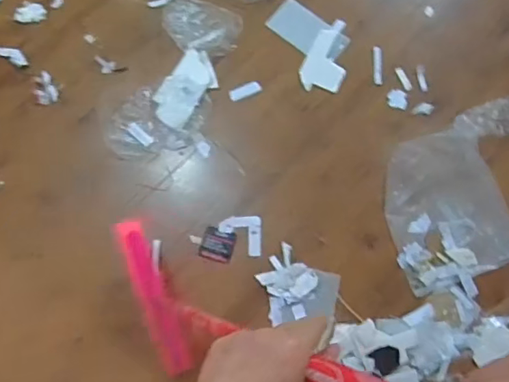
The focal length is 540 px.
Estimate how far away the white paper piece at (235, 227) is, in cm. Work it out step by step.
Endpoints: (218, 228), (261, 228)
Real size ≈ 10.0 cm
Apparent size = 261 - 218 = 43 px
Distance = focal length * real size / apparent size = 540 * 10.0 / 43 = 125.6 cm
